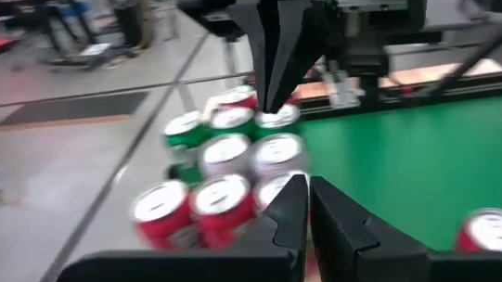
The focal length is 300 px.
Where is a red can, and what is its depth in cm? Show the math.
Position in the image: (223, 202)
Endpoints: (198, 220), (252, 200)
Size in the image = sqrt((252 - 198)^2 + (220 - 200)^2) = 58 px
Real size: about 5.6 cm
Depth = focal length * real size / size in the image = 300 * 5.6 / 58 = 29.0 cm
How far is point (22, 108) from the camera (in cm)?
296.5
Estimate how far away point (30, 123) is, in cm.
269.8
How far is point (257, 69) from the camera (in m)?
0.22
